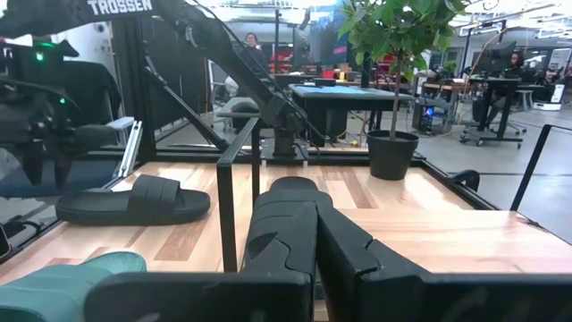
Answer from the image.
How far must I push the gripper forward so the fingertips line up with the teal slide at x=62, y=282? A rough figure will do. 11 cm
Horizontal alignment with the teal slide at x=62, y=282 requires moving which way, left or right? Left
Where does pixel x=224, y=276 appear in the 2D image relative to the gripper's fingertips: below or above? Below
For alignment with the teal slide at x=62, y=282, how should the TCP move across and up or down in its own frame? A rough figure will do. 21 cm left; 14 cm down
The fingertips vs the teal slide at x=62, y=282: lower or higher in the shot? Higher
